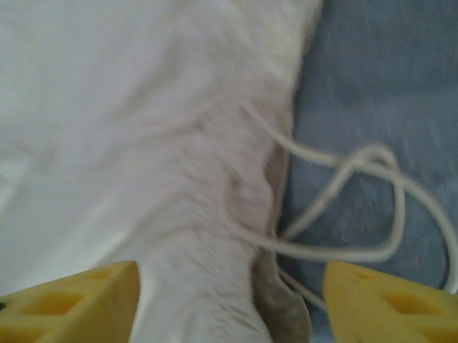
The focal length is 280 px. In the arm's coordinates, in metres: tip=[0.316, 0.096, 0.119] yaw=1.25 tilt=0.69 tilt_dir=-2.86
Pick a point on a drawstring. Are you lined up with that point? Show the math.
Drawstring: at (346, 170)
Going straight down, the gripper lands at: (295, 236)
Error right in the picture ≈ 0.033 m
Error up in the picture ≈ 0.041 m
Picture right, in the arm's axes = (cos(yaw), sin(yaw)) = (cos(1.25), sin(1.25)) = (0.315, 0.949)
Picture up, in the arm's axes = (-sin(yaw), cos(yaw)) = (-0.949, 0.315)
Move = error right × picture right + error up × picture up = 0.033 × (0.315, 0.949) + 0.041 × (-0.949, 0.315) = (-0.029, 0.044) m
New position = tip + move = (0.316, 0.096) + (-0.029, 0.044) = (0.287, 0.140) m
Distance to move = √((-0.029)² + 0.044²) = 0.053 m
Lined up (within 0.02 m)? 0.053 ≥ 0.02, so no
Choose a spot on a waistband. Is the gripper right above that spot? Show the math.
Waistband: at (236, 208)
Going straight down, the gripper lands at: (295, 236)
Error right in the picture ≈ -0.028 m
Error up in the picture ≈ 0.019 m
Picture right, in the arm's axes = (cos(yaw), sin(yaw)) = (cos(1.25), sin(1.25)) = (0.315, 0.949)
Picture up, in the arm's axes = (-sin(yaw), cos(yaw)) = (-0.949, 0.315)
Move = error right × picture right + error up × picture up = -0.028 × (0.315, 0.949) + 0.019 × (-0.949, 0.315) = (-0.027, -0.021) m
New position = tip + move = (0.316, 0.096) + (-0.027, -0.021) = (0.289, 0.075) m
Distance to move = √((-0.027)² + (-0.021)²) = 0.034 m
Lined up (within 0.02 m)? 0.034 ≥ 0.02, so no
